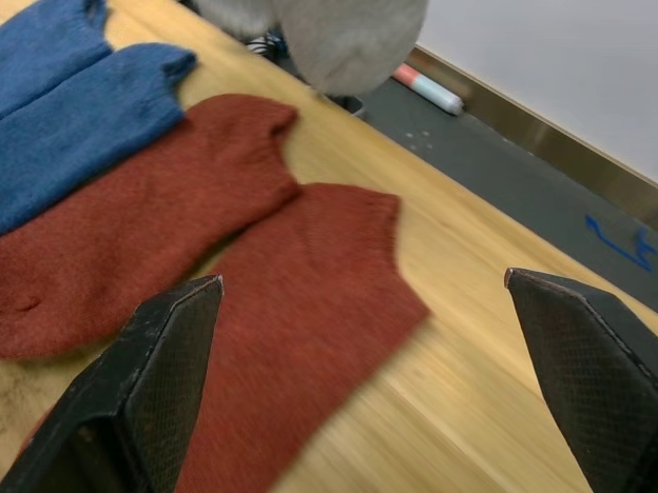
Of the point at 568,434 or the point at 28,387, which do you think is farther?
the point at 28,387

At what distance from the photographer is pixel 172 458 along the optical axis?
0.072m

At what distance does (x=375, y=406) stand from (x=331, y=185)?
0.353 feet

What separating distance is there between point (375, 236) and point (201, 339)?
0.121m

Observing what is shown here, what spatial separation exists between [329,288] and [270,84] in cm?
14.0

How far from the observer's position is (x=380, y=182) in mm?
215

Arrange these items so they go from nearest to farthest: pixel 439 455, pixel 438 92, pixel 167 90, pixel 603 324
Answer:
pixel 603 324, pixel 439 455, pixel 167 90, pixel 438 92

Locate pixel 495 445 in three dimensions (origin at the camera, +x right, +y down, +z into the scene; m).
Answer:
(0.063, 0.075, 0.155)

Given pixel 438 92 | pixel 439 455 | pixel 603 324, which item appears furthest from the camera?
pixel 438 92

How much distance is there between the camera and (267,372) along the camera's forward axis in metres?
0.169

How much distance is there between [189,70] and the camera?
260 millimetres

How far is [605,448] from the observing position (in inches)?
2.65

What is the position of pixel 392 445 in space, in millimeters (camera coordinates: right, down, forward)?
(24, 76, 156)

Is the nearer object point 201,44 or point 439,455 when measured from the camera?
point 439,455

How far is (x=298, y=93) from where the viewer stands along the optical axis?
24.8cm

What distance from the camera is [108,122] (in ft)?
0.780

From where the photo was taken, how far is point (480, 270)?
190 millimetres

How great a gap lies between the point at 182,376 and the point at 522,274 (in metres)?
0.079

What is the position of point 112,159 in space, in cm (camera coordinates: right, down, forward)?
(-11.7, -4.7, 22.1)

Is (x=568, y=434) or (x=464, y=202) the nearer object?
(x=568, y=434)

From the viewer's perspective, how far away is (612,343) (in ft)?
0.216

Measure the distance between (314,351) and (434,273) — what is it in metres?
0.065

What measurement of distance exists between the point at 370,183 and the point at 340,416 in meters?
0.114
